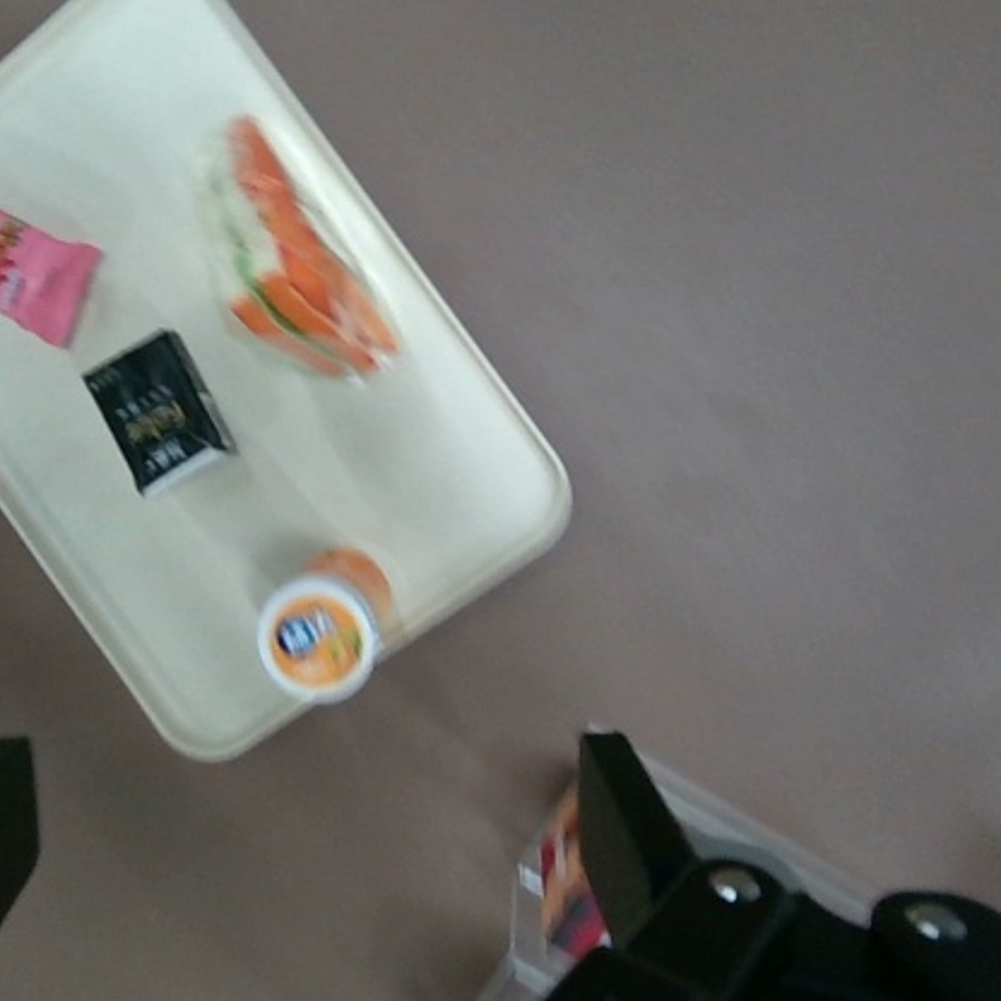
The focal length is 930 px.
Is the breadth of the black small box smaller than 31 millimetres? No
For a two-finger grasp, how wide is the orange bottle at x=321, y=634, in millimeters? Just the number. 54
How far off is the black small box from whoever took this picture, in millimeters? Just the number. 483
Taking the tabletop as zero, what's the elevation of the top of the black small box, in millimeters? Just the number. 32
